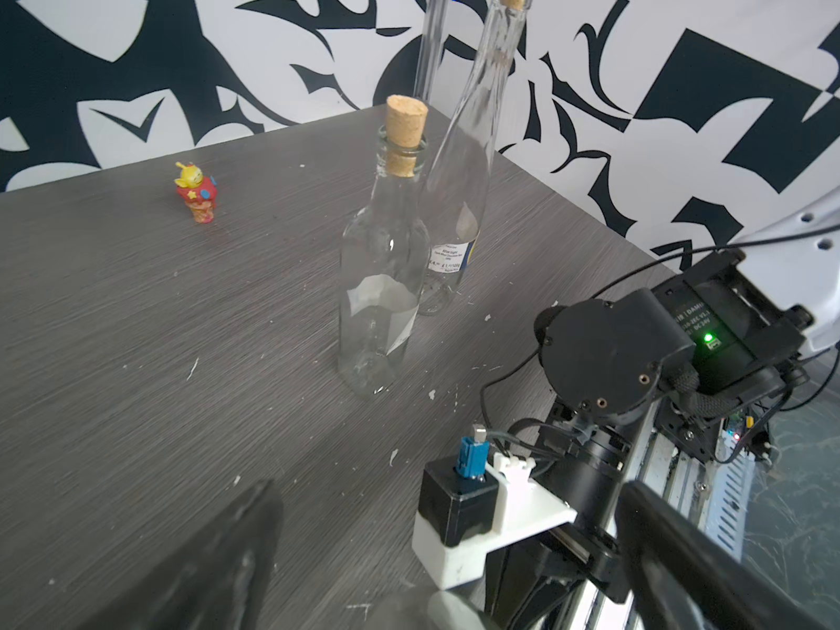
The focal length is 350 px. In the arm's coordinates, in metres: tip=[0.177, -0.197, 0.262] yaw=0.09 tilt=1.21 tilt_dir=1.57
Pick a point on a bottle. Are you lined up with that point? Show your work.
Bottle: pixel (385, 239)
Going straight down, the gripper lands at: (374, 595)
Gap right in the image ~ -0.027 m (as if seen from straight overhead; perspective puts the point's pixel right of the landing spot)
Gap up in the image ~ 0.159 m
Image right, in the arm's axes = (cos(yaw), sin(yaw)) = (cos(0.09), sin(0.09)) = (0.996, 0.090)
Image up, in the arm's axes = (-sin(yaw), cos(yaw)) = (-0.090, 0.996)
Move = gap right * image right + gap up * image up = -0.027 * (0.996, 0.090) + 0.159 * (-0.090, 0.996) = (-0.041, 0.156) m
Target = tip + move = (0.177, -0.197) + (-0.041, 0.156) = (0.136, -0.041) m
Length of the move = sqrt((-0.041)**2 + 0.156**2) = 0.161 m
Lined up (within 0.02 m)? 0.161 >= 0.02, so no
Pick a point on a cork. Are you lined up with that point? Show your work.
Cork: pixel (406, 110)
Going straight down, the gripper lands at: (374, 595)
Gap right in the image ~ -0.024 m (as if seen from straight overhead; perspective puts the point's pixel right of the landing spot)
Gap up in the image ~ 0.171 m
Image right, in the arm's axes = (cos(yaw), sin(yaw)) = (cos(0.09), sin(0.09)) = (0.996, 0.090)
Image up, in the arm's axes = (-sin(yaw), cos(yaw)) = (-0.090, 0.996)
Move = gap right * image right + gap up * image up = -0.024 * (0.996, 0.090) + 0.171 * (-0.090, 0.996) = (-0.039, 0.168) m
Target = tip + move = (0.177, -0.197) + (-0.039, 0.168) = (0.138, -0.029) m
Length of the move = sqrt((-0.039)**2 + 0.168**2) = 0.172 m
Lined up (within 0.02 m)? 0.172 >= 0.02, so no
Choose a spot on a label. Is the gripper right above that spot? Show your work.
Label: pixel (448, 259)
Going straight down, the gripper lands at: (374, 595)
Gap right in the image ~ 0.040 m
Gap up in the image ~ 0.260 m
Image right, in the arm's axes = (cos(yaw), sin(yaw)) = (cos(0.09), sin(0.09)) = (0.996, 0.090)
Image up, in the arm's axes = (-sin(yaw), cos(yaw)) = (-0.090, 0.996)
Move = gap right * image right + gap up * image up = 0.040 * (0.996, 0.090) + 0.260 * (-0.090, 0.996) = (0.016, 0.263) m
Target = tip + move = (0.177, -0.197) + (0.016, 0.263) = (0.193, 0.066) m
Length of the move = sqrt(0.016**2 + 0.263**2) = 0.263 m
Lined up (within 0.02 m)? 0.263 >= 0.02, so no
